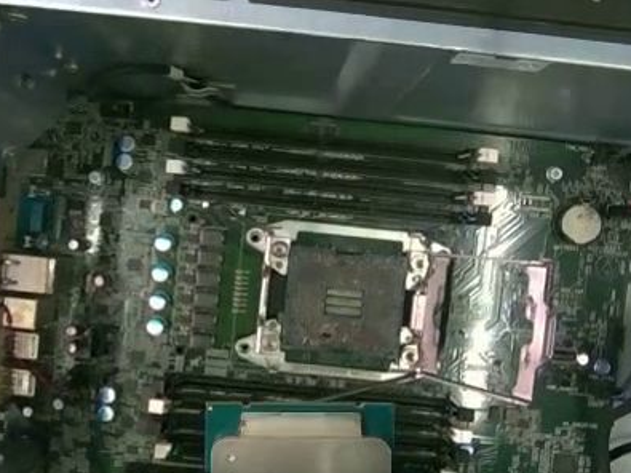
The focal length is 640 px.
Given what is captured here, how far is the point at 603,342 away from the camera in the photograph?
1.101 ft

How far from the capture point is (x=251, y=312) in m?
0.319

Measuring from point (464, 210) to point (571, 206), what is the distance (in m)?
0.055

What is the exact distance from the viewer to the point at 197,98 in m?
0.309

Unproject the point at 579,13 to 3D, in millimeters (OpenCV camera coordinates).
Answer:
(70, -59, 176)

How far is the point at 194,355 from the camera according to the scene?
1.038 ft

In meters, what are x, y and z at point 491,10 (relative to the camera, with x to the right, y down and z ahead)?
(0.046, -0.060, 0.174)

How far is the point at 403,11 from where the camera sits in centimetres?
17.3

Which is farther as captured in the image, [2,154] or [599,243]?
[599,243]

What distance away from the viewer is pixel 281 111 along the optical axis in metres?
0.319

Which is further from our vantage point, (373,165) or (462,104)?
(373,165)

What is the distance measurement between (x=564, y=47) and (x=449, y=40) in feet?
0.102

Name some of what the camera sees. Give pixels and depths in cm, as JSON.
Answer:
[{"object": "black-framed socket", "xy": [336, 296], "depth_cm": 32.0}]

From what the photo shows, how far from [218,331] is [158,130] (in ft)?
0.348

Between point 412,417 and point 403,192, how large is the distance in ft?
0.373

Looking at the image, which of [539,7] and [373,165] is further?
[373,165]

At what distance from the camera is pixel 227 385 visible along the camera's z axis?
0.314m

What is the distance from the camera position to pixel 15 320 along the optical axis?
0.281m
